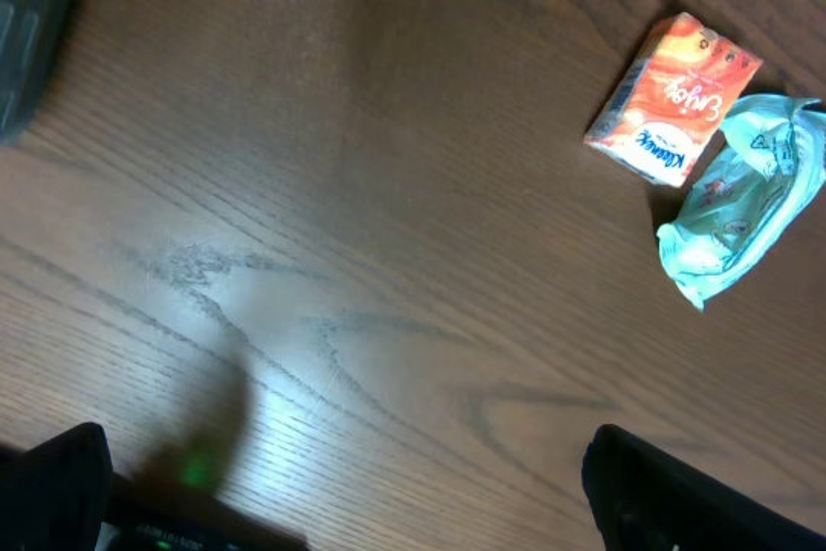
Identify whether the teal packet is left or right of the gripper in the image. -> Right
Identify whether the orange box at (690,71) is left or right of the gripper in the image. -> Right
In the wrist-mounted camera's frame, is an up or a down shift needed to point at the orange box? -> Up
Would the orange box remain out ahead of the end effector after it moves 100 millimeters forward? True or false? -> True
